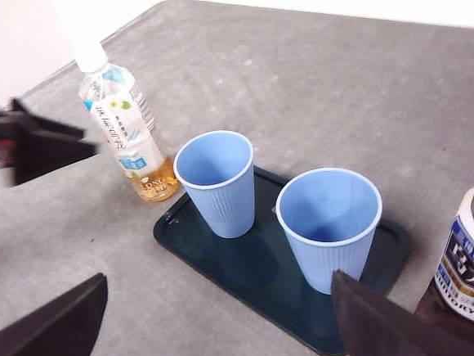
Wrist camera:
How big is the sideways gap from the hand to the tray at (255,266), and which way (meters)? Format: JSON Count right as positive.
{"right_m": 0.040}
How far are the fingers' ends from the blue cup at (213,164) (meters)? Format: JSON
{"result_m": 0.308}
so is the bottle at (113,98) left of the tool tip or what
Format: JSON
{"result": true}
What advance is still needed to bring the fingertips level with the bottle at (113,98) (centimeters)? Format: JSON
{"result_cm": 29.1}
